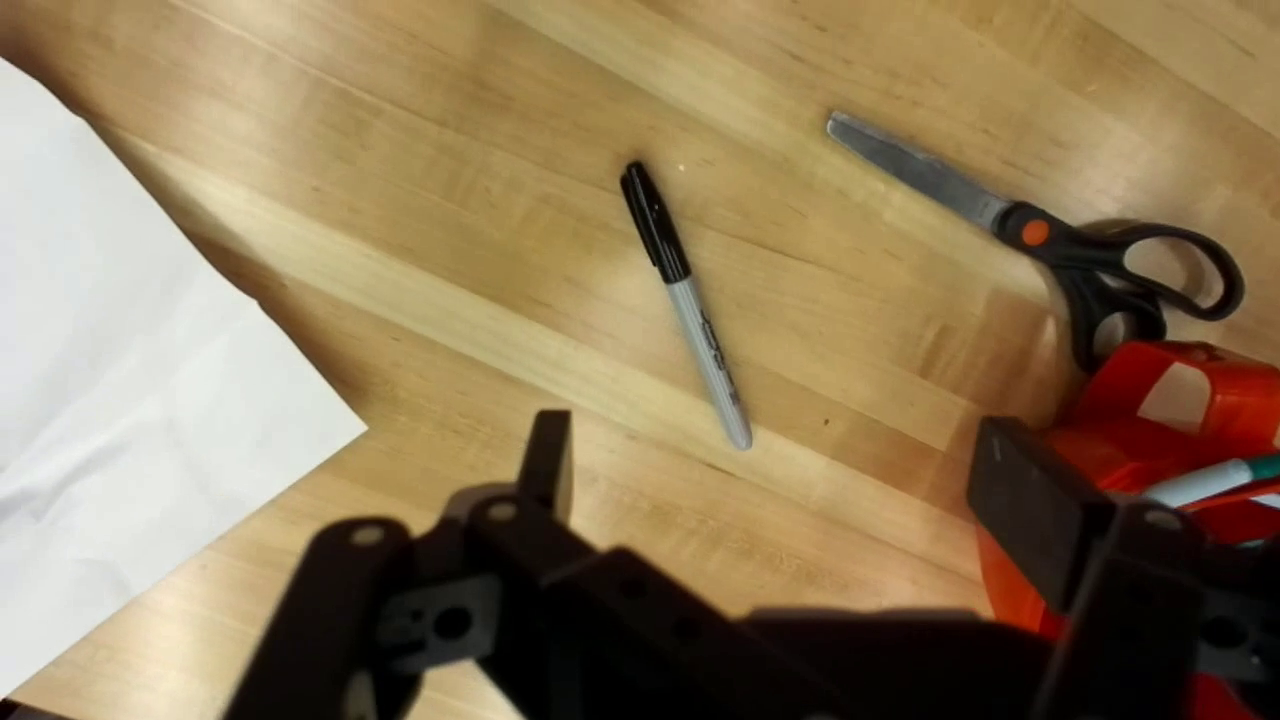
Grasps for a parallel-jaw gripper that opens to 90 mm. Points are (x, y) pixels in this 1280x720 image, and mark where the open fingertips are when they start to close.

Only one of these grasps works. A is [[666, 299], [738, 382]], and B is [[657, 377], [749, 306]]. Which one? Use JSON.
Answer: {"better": "B", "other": "too_narrow"}

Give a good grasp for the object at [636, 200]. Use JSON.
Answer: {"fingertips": [[656, 327], [726, 299]]}

